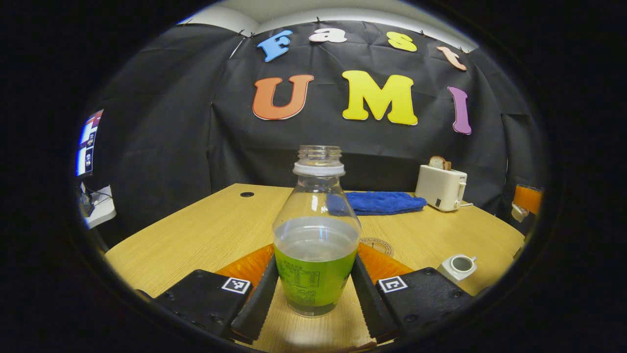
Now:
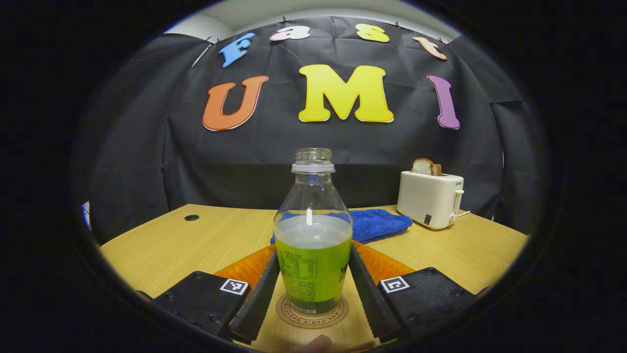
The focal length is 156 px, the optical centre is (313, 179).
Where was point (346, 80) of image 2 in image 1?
[381, 87]
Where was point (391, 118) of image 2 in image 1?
[415, 122]
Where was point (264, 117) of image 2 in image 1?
[312, 112]
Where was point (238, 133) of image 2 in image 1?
[289, 123]
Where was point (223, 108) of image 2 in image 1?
[272, 100]
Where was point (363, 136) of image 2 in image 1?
[393, 134]
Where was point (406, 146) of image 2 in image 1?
[426, 146]
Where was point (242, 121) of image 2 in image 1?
[293, 113]
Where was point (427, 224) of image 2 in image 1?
[437, 207]
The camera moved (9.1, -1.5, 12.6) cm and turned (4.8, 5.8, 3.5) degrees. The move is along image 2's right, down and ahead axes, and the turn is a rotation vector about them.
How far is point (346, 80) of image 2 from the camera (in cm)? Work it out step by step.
Match in image 1: (381, 87)
Lens distortion: too large to triangulate
Estimated depth ≈ 45.3 cm
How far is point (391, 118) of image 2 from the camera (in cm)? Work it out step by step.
Match in image 1: (415, 122)
Lens distortion: too large to triangulate
Estimated depth ≈ 46.0 cm
